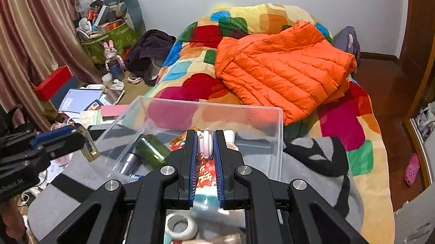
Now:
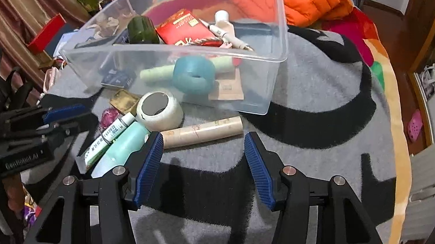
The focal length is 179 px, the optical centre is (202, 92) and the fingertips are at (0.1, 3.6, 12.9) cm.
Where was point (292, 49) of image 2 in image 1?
[285, 169]
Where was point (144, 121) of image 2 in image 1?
[170, 235]
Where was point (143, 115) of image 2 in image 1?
[170, 231]
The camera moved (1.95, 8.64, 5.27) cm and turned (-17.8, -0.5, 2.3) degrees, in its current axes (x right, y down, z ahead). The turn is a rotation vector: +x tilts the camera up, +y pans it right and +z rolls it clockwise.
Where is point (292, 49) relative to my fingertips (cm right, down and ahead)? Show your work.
In image 1: (285, 169)
Lens distortion: too large to triangulate
Depth ≈ 18.9 cm
Right of the camera ≈ 10.7 cm
Down from the camera ≈ -5.0 cm
From the fingertips = (right, down, depth) − fingertips = (10.7, -5.0, 18.9) − (0.1, 3.6, 12.9) = (10.6, -8.6, 6.0) cm
Would closing now pinch that exact spot? no
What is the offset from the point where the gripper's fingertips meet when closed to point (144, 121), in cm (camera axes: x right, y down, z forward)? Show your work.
In image 1: (170, 235)
Lens distortion: too large to triangulate
Depth ≈ 14.3 cm
Right of the camera ≈ -4.9 cm
Down from the camera ≈ 2.4 cm
From the fingertips = (right, down, depth) − fingertips = (-4.9, 2.4, 14.3) − (0.1, 3.6, 12.9) = (-5.0, -1.2, 1.4) cm
Would closing now pinch that exact spot? no
